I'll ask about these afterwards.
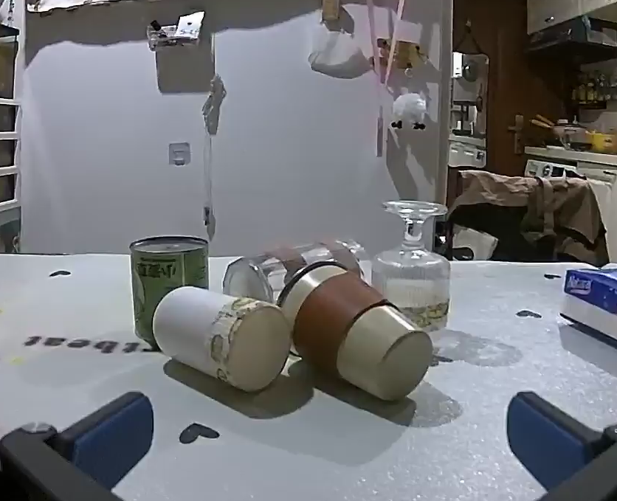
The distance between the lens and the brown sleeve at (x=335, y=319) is 0.4 m.
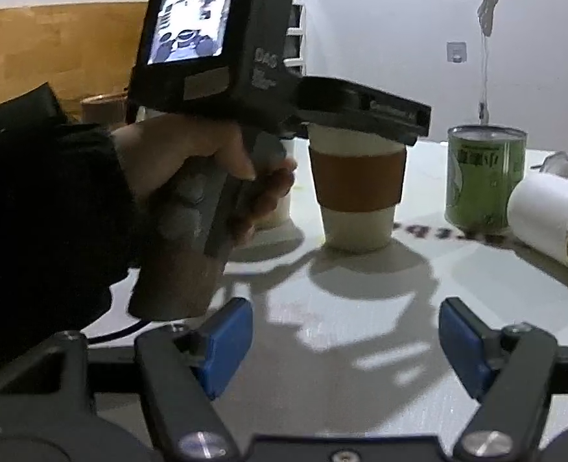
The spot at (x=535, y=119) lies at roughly 1.1 m from the camera.
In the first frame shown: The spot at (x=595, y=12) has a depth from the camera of 2.4 m.
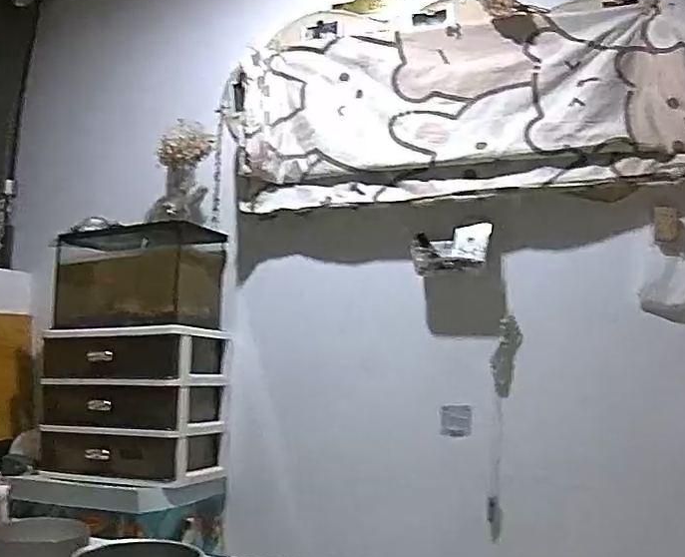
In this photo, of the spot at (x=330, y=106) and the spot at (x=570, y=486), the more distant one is the spot at (x=330, y=106).
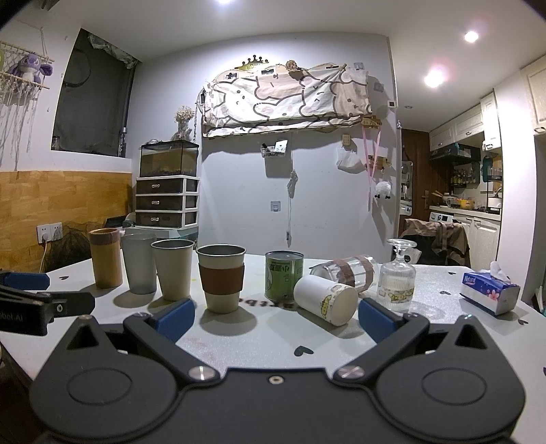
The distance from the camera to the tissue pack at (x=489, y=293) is 0.3 m.
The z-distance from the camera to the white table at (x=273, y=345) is 0.3 m.
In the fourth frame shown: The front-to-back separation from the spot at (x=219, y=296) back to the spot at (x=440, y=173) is 2.5 m.
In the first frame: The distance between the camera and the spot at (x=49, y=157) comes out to 1.3 m.
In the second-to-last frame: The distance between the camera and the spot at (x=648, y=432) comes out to 1.2 m.
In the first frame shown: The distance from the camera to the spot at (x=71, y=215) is 1.4 m.
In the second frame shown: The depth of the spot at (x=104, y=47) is 1.4 m.
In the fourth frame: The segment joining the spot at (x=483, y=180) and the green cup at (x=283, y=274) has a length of 2.9 m.
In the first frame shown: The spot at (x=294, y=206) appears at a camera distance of 1.4 m.
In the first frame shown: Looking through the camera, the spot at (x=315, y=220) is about 1.4 m away.
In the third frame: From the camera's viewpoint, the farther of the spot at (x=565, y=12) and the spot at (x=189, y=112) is the spot at (x=189, y=112).
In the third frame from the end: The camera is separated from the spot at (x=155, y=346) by 0.1 m.
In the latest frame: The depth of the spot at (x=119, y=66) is 1.2 m.
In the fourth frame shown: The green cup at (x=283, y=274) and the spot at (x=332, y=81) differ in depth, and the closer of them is the green cup at (x=283, y=274).
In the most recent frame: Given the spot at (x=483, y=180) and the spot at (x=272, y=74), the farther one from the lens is the spot at (x=483, y=180).
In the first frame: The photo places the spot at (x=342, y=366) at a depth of 0.4 m.
